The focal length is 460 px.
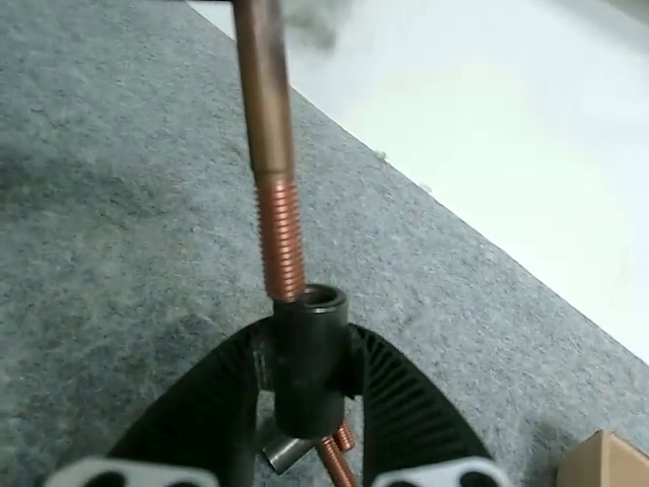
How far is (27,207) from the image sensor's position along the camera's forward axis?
0.251 metres

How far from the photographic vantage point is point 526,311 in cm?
39.4

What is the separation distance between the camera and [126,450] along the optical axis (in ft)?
0.232

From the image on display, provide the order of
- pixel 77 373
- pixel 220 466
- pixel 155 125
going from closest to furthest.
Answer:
1. pixel 220 466
2. pixel 77 373
3. pixel 155 125

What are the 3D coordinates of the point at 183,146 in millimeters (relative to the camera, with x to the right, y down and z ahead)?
(-118, -75, 354)

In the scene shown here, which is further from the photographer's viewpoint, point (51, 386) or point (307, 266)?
point (307, 266)

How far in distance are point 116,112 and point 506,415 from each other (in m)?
0.350

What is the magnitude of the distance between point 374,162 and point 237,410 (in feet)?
1.364

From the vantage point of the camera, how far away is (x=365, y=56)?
1.566 feet

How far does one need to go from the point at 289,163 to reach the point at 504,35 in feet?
1.234

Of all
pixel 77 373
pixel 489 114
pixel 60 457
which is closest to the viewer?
pixel 60 457

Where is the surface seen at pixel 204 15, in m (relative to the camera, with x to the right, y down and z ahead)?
(-0.165, -0.286, 0.575)

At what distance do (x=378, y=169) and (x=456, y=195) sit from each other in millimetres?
84

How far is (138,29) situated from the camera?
469mm

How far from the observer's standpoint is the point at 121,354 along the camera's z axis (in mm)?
213

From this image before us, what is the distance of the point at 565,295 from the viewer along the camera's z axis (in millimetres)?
439

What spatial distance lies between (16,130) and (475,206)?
38.4 cm

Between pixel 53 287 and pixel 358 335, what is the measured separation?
0.180m

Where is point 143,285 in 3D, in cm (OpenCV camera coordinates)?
(-10.3, 2.2, 24.6)

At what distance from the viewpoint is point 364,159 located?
47.5 cm

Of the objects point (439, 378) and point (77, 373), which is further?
point (439, 378)

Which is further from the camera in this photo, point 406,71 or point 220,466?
point 406,71

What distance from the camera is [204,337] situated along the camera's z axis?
239mm
